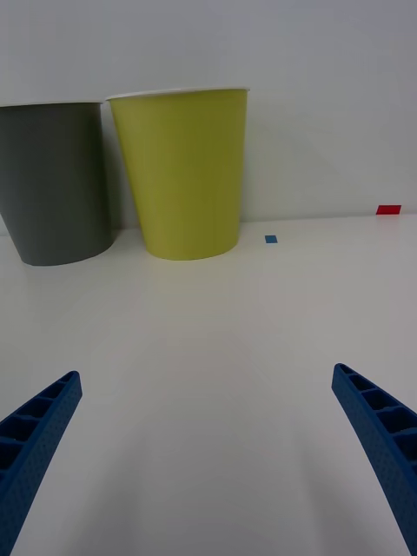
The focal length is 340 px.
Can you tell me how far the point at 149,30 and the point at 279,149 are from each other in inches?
11.05

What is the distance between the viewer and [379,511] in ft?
0.623

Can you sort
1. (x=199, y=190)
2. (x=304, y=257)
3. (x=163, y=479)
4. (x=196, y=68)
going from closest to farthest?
1. (x=163, y=479)
2. (x=199, y=190)
3. (x=304, y=257)
4. (x=196, y=68)

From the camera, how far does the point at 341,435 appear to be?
23.4 centimetres

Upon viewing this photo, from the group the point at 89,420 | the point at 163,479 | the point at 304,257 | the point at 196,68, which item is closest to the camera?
the point at 163,479

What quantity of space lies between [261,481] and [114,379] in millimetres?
151

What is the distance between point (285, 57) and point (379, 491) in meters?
0.585

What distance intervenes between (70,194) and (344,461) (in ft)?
1.558

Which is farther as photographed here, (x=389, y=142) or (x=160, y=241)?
(x=389, y=142)

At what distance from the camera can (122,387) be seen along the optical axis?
0.951ft

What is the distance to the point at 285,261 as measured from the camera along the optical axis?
497mm

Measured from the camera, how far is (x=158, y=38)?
0.529 meters

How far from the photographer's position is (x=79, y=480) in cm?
21.7

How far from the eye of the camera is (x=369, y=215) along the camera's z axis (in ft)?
2.186

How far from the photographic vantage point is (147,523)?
0.629ft

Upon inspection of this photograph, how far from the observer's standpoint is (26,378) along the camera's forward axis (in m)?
0.308

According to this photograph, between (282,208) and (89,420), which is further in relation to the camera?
(282,208)

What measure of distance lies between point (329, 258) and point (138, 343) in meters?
0.308

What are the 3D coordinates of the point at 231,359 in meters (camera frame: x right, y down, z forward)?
(0.022, 0.074, 0.314)

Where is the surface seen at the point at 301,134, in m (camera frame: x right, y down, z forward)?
(0.166, -0.254, 0.594)

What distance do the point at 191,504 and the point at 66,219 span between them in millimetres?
437

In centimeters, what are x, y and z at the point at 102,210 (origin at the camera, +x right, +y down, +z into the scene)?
(-17.3, -11.3, 56.6)

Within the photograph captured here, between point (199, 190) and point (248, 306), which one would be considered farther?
point (199, 190)
